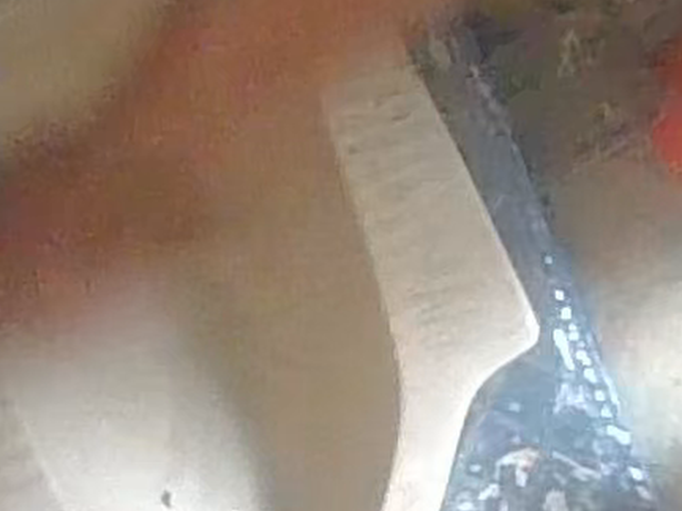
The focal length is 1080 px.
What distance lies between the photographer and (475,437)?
2.315 feet

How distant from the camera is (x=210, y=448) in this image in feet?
2.333

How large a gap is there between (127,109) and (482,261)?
0.858 feet

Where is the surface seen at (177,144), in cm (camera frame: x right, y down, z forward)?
(-11.5, -7.8, 75.4)

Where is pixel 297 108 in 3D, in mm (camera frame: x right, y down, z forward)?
(-32, -106, 784)

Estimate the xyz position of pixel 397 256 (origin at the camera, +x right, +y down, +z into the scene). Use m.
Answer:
(0.034, 0.001, 0.676)

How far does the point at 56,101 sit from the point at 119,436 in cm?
23.0

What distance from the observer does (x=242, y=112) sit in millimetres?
770

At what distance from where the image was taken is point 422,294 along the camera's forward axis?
671 mm

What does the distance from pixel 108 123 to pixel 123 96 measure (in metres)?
0.022

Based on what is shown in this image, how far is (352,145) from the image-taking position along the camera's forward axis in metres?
0.702

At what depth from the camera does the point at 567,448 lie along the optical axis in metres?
0.711

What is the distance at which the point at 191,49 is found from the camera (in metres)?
0.752

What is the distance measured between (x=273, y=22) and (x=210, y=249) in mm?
166

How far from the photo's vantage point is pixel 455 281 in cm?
67.8

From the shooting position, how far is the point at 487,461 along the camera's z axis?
702 mm
